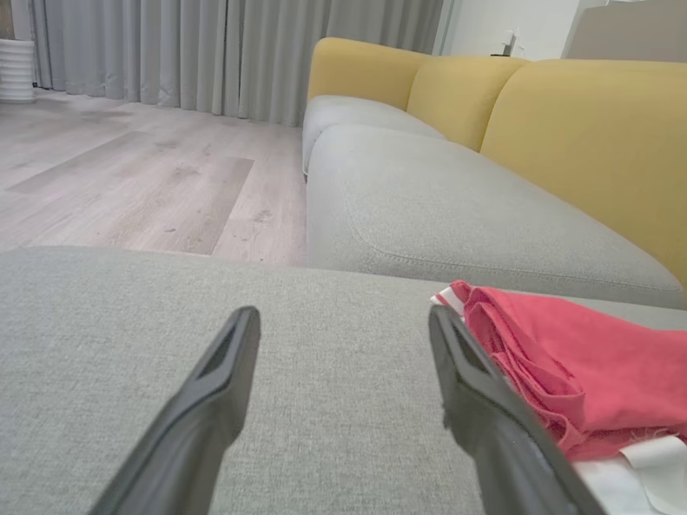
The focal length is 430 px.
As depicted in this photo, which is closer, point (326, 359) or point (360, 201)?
point (326, 359)

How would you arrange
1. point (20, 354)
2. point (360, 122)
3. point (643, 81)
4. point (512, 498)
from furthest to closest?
1. point (360, 122)
2. point (643, 81)
3. point (20, 354)
4. point (512, 498)

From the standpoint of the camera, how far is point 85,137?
2141 millimetres

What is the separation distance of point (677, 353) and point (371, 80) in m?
2.680

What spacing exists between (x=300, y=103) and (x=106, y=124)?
152.8 centimetres

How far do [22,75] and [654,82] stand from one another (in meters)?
3.202

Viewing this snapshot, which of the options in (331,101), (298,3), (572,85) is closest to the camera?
(572,85)

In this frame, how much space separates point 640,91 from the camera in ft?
2.935

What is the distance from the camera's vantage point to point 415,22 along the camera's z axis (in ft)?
11.112

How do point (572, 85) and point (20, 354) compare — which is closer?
point (20, 354)

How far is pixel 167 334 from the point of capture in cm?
26.2

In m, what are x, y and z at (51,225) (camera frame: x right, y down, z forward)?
(-0.837, -0.093, 1.204)

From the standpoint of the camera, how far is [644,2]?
131.7cm

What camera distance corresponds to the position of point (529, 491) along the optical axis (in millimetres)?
59

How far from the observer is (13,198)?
1337 millimetres

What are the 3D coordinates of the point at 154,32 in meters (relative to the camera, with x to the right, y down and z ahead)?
(-1.407, -1.671, 3.217)

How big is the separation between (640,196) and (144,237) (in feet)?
4.044

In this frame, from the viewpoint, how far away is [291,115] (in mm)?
3557

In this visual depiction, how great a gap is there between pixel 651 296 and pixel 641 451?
537mm

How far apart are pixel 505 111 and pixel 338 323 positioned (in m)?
1.404

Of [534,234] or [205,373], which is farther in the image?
[534,234]

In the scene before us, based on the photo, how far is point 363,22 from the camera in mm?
3343

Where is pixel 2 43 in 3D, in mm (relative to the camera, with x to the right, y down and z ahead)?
(-1958, -1230, 2421)
